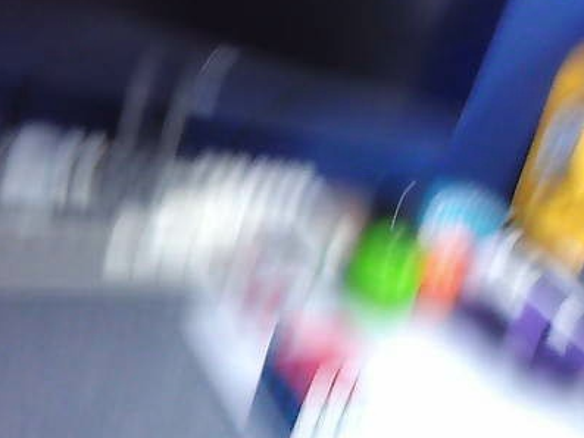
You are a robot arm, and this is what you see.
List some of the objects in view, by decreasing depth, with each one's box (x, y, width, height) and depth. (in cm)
1. light blue object: [419, 181, 90, 59]; 87.5 cm
2. orange object: [419, 229, 53, 81]; 71.1 cm
3. purple and white package: [505, 275, 63, 90]; 67.0 cm

